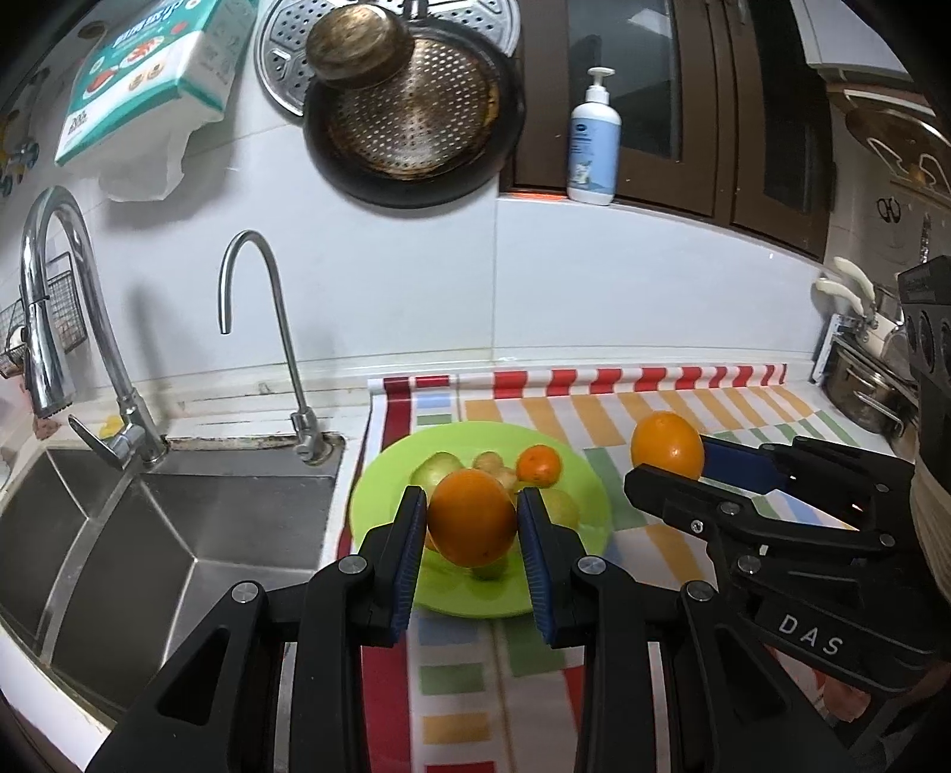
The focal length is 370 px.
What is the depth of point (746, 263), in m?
0.417
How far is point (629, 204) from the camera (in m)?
0.425
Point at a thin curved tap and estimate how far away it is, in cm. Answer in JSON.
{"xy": [312, 446], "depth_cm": 37.0}
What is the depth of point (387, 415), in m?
0.441
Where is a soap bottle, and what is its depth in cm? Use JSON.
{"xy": [595, 124], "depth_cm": 31.4}
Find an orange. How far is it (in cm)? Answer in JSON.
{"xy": [470, 516], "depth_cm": 11.5}
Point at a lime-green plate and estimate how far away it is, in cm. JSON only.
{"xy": [447, 588], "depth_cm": 23.4}
